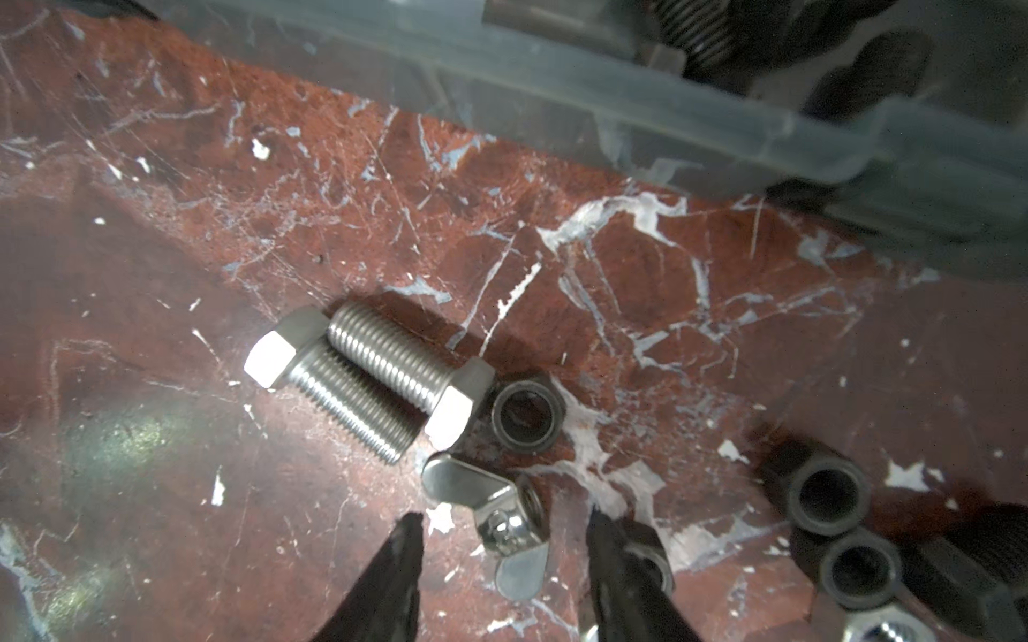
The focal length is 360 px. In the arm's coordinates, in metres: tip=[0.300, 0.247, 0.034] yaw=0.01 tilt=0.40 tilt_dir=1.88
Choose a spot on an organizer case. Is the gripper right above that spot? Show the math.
Organizer case: pixel (668, 111)
Where the gripper would land: (500, 509)
Gap right in the picture ≈ 0.032 m
Gap up in the picture ≈ 0.086 m
Picture right, in the arm's axes = (cos(yaw), sin(yaw)) = (cos(0.01), sin(0.01)) = (1.000, 0.010)
Picture up, in the arm's axes = (-sin(yaw), cos(yaw)) = (-0.010, 1.000)
Move = gap right × picture right + gap up × picture up = 0.032 × (1.000, 0.010) + 0.086 × (-0.010, 1.000) = (0.031, 0.086) m
Goal = tip + move = (0.300, 0.247) + (0.031, 0.086) = (0.331, 0.333) m
Distance to move = √(0.031² + 0.086²) = 0.091 m
Lined up (within 0.02 m)? 0.091 ≥ 0.02, so no
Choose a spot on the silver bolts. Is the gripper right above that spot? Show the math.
Silver bolts: pixel (389, 361)
Where the gripper would land: (500, 509)
Gap right in the picture ≈ -0.032 m
Gap up in the picture ≈ 0.039 m
Picture right, in the arm's axes = (cos(yaw), sin(yaw)) = (cos(0.01), sin(0.01)) = (1.000, 0.010)
Picture up, in the arm's axes = (-sin(yaw), cos(yaw)) = (-0.010, 1.000)
Move = gap right × picture right + gap up × picture up = -0.032 × (1.000, 0.010) + 0.039 × (-0.010, 1.000) = (-0.032, 0.039) m
Goal = tip + move = (0.300, 0.247) + (-0.032, 0.039) = (0.268, 0.286) m
Distance to move = √((-0.032)² + 0.039²) = 0.050 m
Lined up (within 0.02 m)? 0.050 ≥ 0.02, so no
